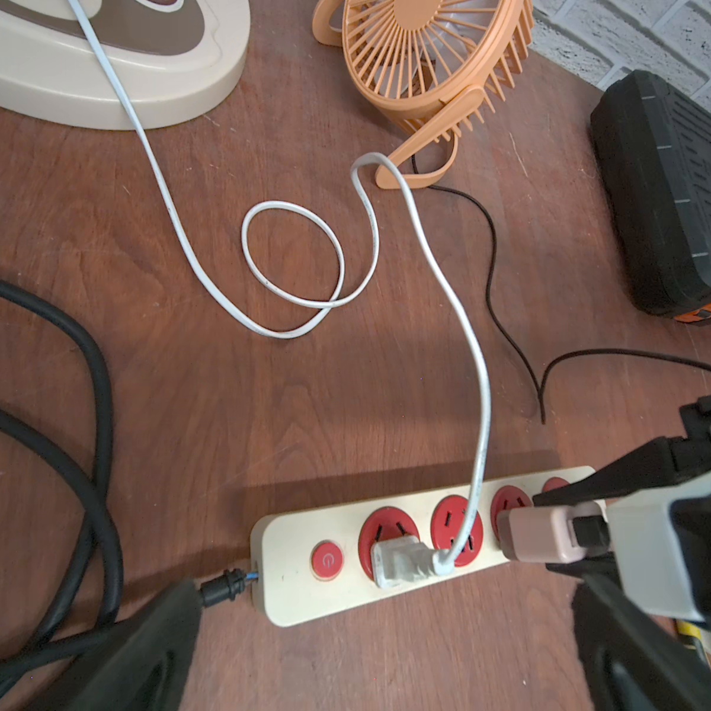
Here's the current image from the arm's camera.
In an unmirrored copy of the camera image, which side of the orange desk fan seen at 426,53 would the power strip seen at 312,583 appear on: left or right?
Left
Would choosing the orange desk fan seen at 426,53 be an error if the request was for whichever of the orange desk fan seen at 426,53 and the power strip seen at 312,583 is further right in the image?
No
